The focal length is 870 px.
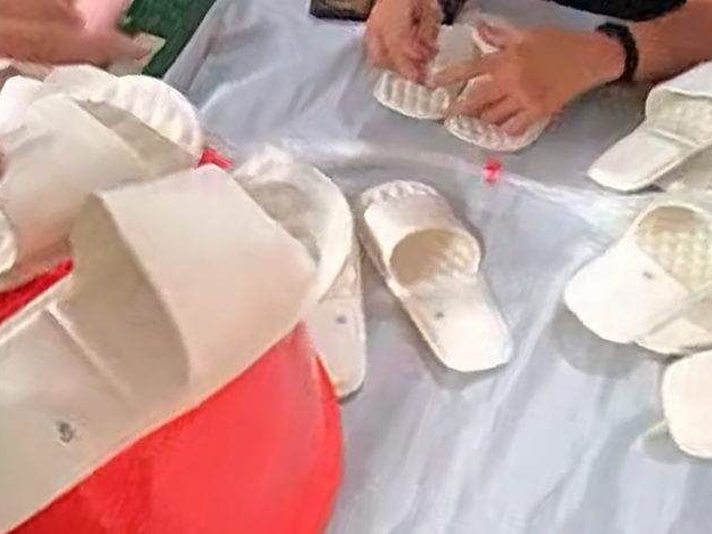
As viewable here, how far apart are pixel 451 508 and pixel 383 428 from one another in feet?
0.288

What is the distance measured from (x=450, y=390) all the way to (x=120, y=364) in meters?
0.368

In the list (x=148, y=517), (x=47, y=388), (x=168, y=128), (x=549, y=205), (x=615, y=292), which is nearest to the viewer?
(x=47, y=388)

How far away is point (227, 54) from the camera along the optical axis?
1.083 metres

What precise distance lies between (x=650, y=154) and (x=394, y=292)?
326mm

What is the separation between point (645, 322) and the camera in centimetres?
77.5

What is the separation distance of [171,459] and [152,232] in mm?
234

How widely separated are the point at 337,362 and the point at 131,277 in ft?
1.049

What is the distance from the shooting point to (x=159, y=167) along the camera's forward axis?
0.507 metres

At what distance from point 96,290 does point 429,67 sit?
0.606m

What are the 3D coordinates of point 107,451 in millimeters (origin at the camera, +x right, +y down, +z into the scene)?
(-121, 90, 430)

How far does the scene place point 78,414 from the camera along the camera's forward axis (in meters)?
0.435

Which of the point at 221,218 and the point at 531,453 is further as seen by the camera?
the point at 531,453

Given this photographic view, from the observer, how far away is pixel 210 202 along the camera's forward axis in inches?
19.15

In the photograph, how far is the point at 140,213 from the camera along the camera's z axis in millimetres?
487

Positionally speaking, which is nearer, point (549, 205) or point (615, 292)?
point (615, 292)

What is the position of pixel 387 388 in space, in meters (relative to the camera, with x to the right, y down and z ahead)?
(0.027, 0.105, 0.751)

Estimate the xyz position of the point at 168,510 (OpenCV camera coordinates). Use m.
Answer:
(-0.138, 0.180, 0.647)

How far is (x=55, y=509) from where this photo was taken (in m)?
0.644

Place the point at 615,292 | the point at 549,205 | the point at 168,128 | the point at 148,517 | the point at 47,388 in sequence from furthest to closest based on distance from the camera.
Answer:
the point at 549,205, the point at 615,292, the point at 148,517, the point at 168,128, the point at 47,388

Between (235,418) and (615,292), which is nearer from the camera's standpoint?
(235,418)

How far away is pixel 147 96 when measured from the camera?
53.9cm

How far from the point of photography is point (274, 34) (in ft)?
3.535
